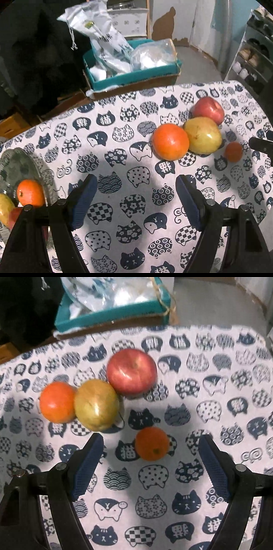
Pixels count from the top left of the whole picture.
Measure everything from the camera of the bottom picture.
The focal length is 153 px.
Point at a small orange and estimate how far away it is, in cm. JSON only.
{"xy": [152, 443], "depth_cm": 18.1}
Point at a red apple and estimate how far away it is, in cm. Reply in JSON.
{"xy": [132, 371], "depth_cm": 19.5}
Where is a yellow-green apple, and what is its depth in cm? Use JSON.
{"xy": [96, 404], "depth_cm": 17.5}
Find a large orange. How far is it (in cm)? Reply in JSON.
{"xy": [57, 402], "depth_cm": 18.9}
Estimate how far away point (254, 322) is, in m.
0.874
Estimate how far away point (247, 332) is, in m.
0.265
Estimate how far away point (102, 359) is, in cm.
26.5
